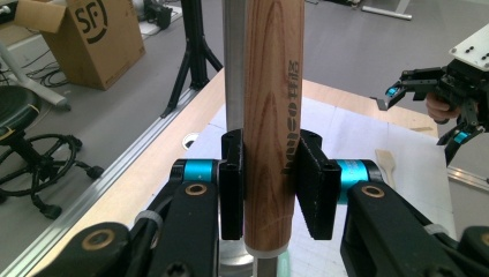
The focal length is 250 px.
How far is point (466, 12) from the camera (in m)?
2.713
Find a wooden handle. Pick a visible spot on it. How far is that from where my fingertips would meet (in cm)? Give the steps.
Where the fingertips would meet: at (266, 154), depth ≈ 11.4 cm
Wooden handle: at (276, 15), depth ≈ 8.0 cm
Forward = object depth - fingertip depth = 8.0 - 11.4 = -3.4 cm
Right of the fingertips ≈ 0.1 cm
Down from the fingertips ≈ -4.7 cm
Distance = √(forward² + right² + down²) = √((-3.4)² + 0.1² + (-4.7)²) = 5.8 cm
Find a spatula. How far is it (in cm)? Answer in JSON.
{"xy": [385, 162], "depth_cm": 50.8}
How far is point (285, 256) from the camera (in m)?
0.382
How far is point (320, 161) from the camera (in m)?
0.078
